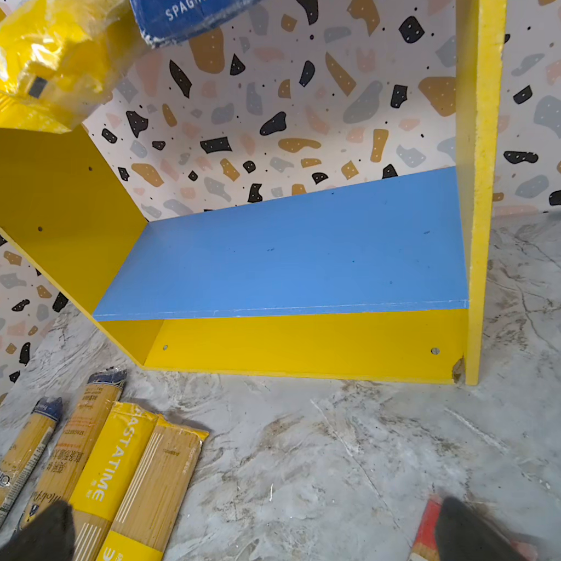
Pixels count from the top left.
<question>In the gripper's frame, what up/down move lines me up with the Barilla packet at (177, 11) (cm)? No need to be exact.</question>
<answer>It's 12 centimetres up in the gripper's frame.</answer>
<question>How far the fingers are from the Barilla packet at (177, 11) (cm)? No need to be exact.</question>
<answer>18 centimetres, roughly.</answer>
